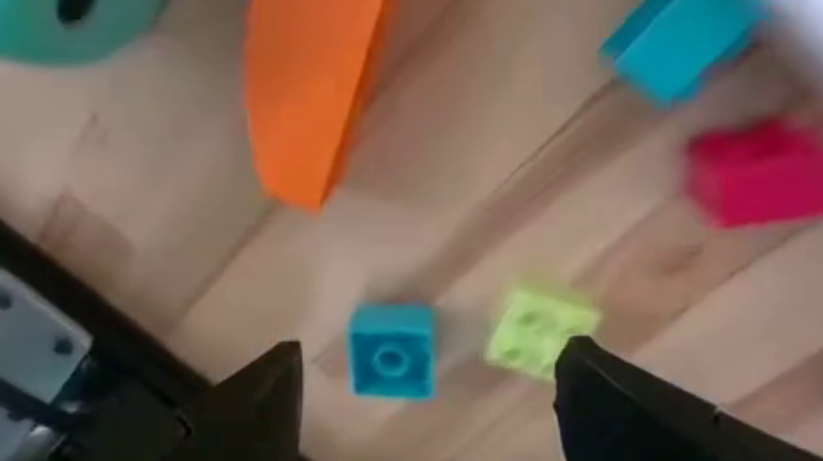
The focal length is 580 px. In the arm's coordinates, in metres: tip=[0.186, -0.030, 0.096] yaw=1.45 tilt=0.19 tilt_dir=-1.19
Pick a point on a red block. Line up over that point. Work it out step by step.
Red block: at (764, 170)
Going straight down, the gripper lands at: (453, 179)
Error right in the image: about 0.089 m
Error up in the image: about 0.017 m
Image right, in the arm's axes = (cos(yaw), sin(yaw)) = (cos(1.45), sin(1.45)) = (0.121, 0.993)
Image up, in the arm's axes = (-sin(yaw), cos(yaw)) = (-0.993, 0.121)
Move = error right * image right + error up * image up = 0.089 * (0.121, 0.993) + 0.017 * (-0.993, 0.121) = (-0.006, 0.090) m
Target = tip + move = (0.186, -0.030) + (-0.006, 0.090) = (0.180, 0.060) m
Distance to move = sqrt((-0.006)^2 + 0.090^2) = 0.090 m
Lined up already (within 0.02 m)? 0.090 >= 0.02, so no
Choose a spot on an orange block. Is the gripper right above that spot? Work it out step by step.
Orange block: at (313, 61)
Going straight down, the gripper lands at: (453, 179)
Error right in the image: about -0.043 m
Error up in the image: about 0.044 m
Image right, in the arm's axes = (cos(yaw), sin(yaw)) = (cos(1.45), sin(1.45)) = (0.121, 0.993)
Image up, in the arm's axes = (-sin(yaw), cos(yaw)) = (-0.993, 0.121)
Move = error right * image right + error up * image up = -0.043 * (0.121, 0.993) + 0.044 * (-0.993, 0.121) = (-0.049, -0.037) m
Target = tip + move = (0.186, -0.030) + (-0.049, -0.037) = (0.137, -0.067) m
Distance to move = sqrt((-0.049)^2 + (-0.037)^2) = 0.061 m
Lined up (within 0.02 m)? 0.061 >= 0.02, so no
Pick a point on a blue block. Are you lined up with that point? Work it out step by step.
Blue block: at (389, 349)
Going straight down, the gripper lands at: (453, 179)
Error right in the image: about -0.020 m
Error up in the image: about -0.062 m
Image right, in the arm's axes = (cos(yaw), sin(yaw)) = (cos(1.45), sin(1.45)) = (0.121, 0.993)
Image up, in the arm's axes = (-sin(yaw), cos(yaw)) = (-0.993, 0.121)
Move = error right * image right + error up * image up = -0.020 * (0.121, 0.993) + (-0.062) * (-0.993, 0.121) = (0.059, -0.027) m
Target = tip + move = (0.186, -0.030) + (0.059, -0.027) = (0.245, -0.057) m
Distance to move = sqrt(0.059^2 + (-0.027)^2) = 0.065 m
Lined up (within 0.02 m)? 0.065 >= 0.02, so no
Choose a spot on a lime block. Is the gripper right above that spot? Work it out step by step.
Lime block: at (543, 327)
Going straight down, the gripper lands at: (453, 179)
Error right in the image: about 0.036 m
Error up in the image: about -0.047 m
Image right, in the arm's axes = (cos(yaw), sin(yaw)) = (cos(1.45), sin(1.45)) = (0.121, 0.993)
Image up, in the arm's axes = (-sin(yaw), cos(yaw)) = (-0.993, 0.121)
Move = error right * image right + error up * image up = 0.036 * (0.121, 0.993) + (-0.047) * (-0.993, 0.121) = (0.051, 0.030) m
Target = tip + move = (0.186, -0.030) + (0.051, 0.030) = (0.237, 0.000) m
Distance to move = sqrt(0.051^2 + 0.030^2) = 0.059 m
Lined up (within 0.02 m)? 0.059 >= 0.02, so no
